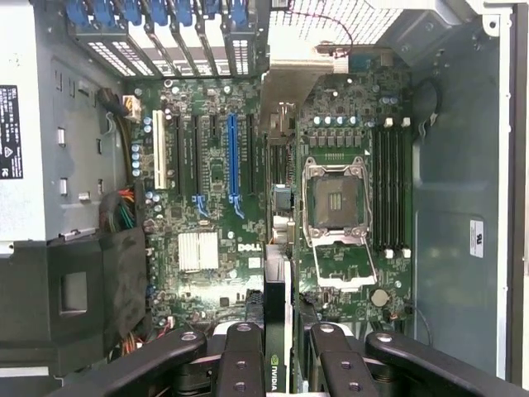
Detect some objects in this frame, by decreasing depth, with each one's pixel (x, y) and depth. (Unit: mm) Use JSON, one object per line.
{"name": "black memory slot", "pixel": [388, 155], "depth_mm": 375}
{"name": "black memory slot", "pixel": [375, 144], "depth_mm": 373}
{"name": "black memory slot", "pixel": [393, 135], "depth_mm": 372}
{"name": "black memory slot", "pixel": [397, 133], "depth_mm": 372}
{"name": "green motherboard", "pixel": [202, 159], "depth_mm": 370}
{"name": "black memory slot", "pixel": [250, 141], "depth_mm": 368}
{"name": "black memory slot", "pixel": [178, 151], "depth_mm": 363}
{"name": "black memory slot", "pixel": [196, 134], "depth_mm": 363}
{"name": "blue expansion slot", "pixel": [235, 198], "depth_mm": 359}

